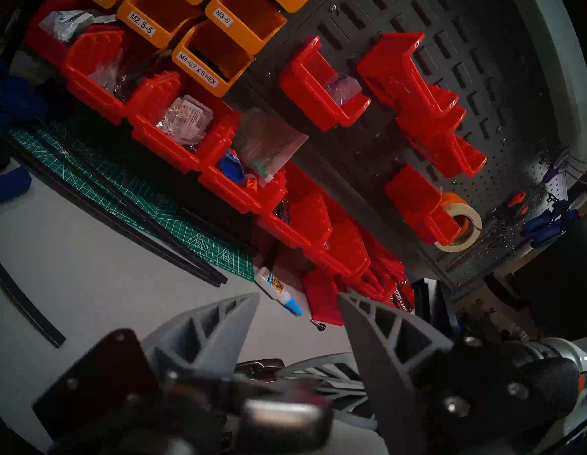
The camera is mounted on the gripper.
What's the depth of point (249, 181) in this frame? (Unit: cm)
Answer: 37.0 cm
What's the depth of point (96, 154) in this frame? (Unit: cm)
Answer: 33.0 cm
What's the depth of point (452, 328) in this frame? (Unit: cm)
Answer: 13.9 cm
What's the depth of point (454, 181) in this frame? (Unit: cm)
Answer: 56.5 cm
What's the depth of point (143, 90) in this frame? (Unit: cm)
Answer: 25.0 cm
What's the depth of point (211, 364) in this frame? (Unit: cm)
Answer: 7.9 cm
